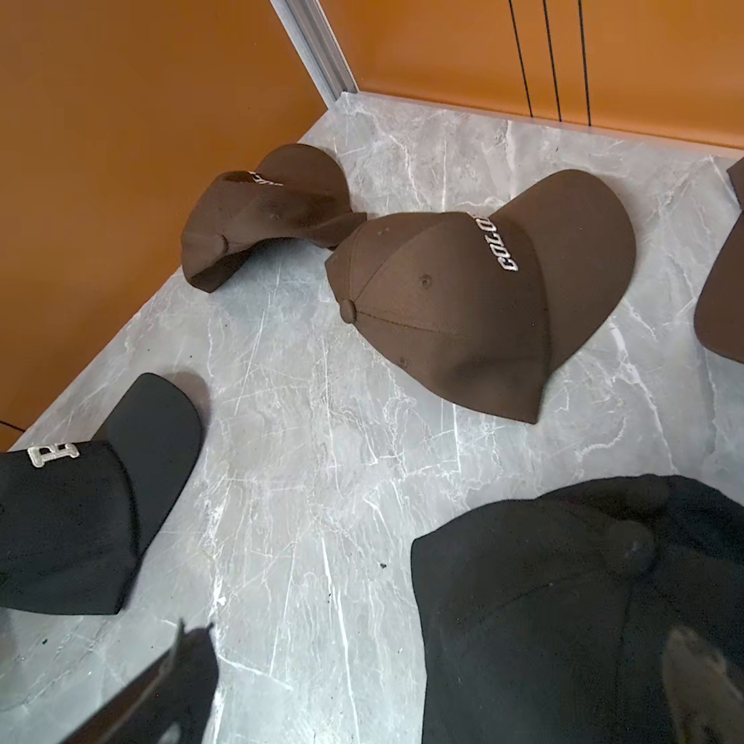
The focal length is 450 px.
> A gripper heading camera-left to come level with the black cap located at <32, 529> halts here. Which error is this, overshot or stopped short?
stopped short
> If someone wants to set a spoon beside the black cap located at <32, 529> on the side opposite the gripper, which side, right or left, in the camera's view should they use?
left
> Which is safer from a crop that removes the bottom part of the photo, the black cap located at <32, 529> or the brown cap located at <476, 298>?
the brown cap
